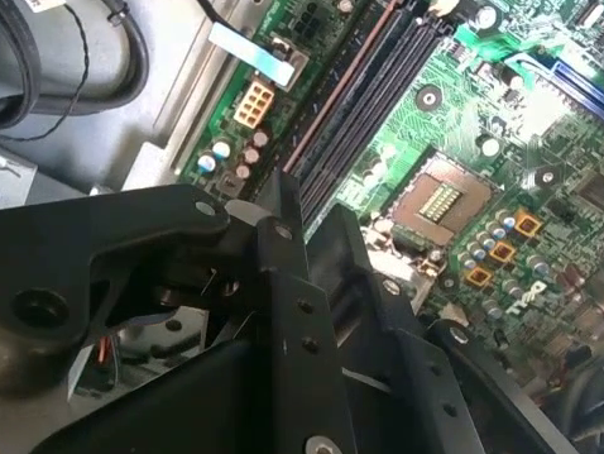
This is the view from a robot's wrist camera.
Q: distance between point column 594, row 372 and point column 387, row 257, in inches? 4.4 inches
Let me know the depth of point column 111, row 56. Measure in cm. 22.4 centimetres
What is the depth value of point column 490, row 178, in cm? 24.6 centimetres
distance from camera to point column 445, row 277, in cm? 27.5 centimetres
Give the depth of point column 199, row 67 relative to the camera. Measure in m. 0.227 metres
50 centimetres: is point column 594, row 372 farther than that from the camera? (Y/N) N
